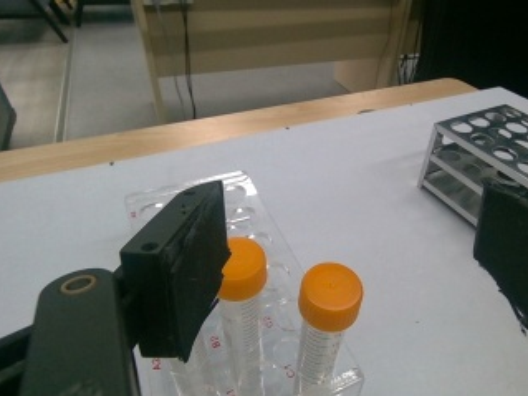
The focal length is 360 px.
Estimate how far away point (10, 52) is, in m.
2.52
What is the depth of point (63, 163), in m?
0.40
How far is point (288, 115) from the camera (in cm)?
51.6
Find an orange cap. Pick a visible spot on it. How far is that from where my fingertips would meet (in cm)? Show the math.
Where the fingertips would meet: pixel (346, 205), depth ≈ 11.2 cm
Orange cap: pixel (330, 287), depth ≈ 11.8 cm
Forward = object depth − fingertip depth = 11.8 − 11.2 = 0.6 cm
Right of the fingertips ≈ -0.5 cm
Down from the fingertips ≈ 2.7 cm
Straight-line distance = √(forward² + right² + down²) = √(0.6² + (-0.5)² + 2.7²) = 2.8 cm
